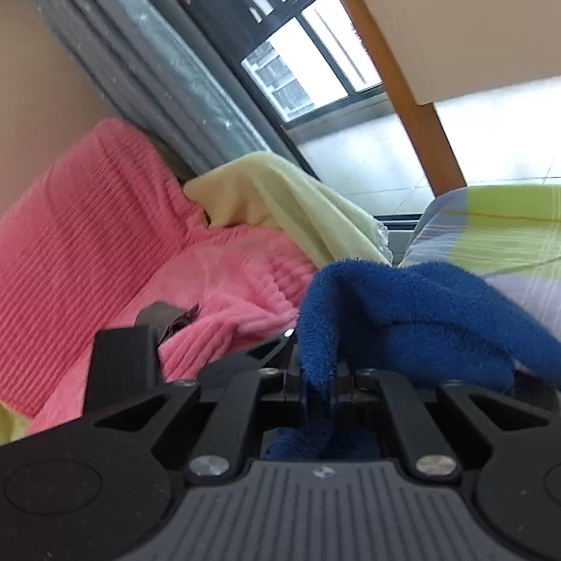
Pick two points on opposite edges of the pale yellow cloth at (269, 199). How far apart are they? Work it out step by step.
True size ≈ 45.8 cm
Edge pixels: (203, 174), (387, 246)
Size in pixels = sqrt((387 - 203)^2 + (246 - 174)^2) = 198 px
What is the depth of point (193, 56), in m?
0.912
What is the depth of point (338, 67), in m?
2.734
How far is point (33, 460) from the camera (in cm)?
4.7
